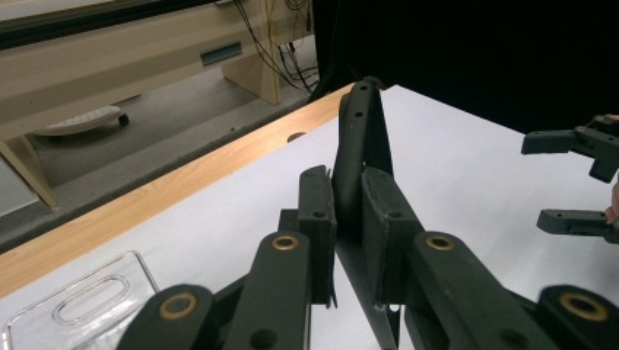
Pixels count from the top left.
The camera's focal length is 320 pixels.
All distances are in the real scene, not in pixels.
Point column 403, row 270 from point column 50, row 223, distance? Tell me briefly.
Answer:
roughly 1569 millimetres
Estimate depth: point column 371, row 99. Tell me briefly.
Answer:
Roughly 131 millimetres.
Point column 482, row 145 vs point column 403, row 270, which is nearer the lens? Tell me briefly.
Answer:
Going with point column 403, row 270.
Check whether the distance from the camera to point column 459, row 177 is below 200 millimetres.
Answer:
No
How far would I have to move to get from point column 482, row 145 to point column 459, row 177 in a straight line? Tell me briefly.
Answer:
About 94 millimetres, straight-line.
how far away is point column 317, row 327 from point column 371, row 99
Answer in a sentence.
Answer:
That's roughly 245 millimetres.
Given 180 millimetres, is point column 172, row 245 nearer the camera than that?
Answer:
No
